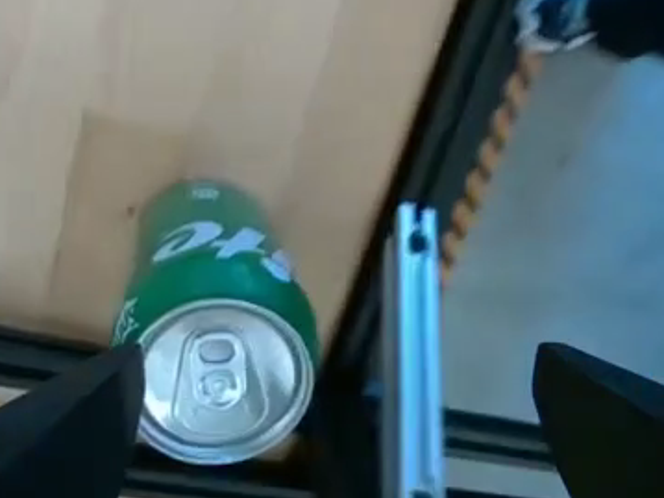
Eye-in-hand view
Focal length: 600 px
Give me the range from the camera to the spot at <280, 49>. The camera is 26.1 cm from the spot at <280, 49>.
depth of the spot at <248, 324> It's roughly 17.9 cm from the lens.
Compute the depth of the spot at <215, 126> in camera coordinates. Estimated at 26.6 cm.
